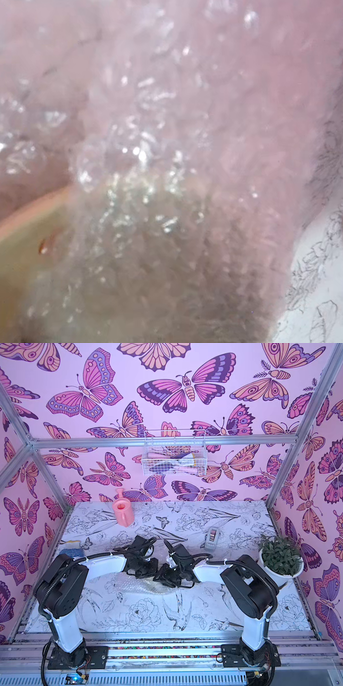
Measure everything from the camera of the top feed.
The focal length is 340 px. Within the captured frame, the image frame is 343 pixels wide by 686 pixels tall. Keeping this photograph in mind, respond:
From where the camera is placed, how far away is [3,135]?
71 mm

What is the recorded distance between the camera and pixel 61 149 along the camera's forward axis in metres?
0.083

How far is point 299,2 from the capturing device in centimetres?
14.7

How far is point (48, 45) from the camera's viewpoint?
0.243ft

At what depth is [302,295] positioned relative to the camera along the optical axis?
233mm

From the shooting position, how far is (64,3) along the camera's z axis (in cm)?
7.5

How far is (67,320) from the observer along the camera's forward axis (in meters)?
0.100
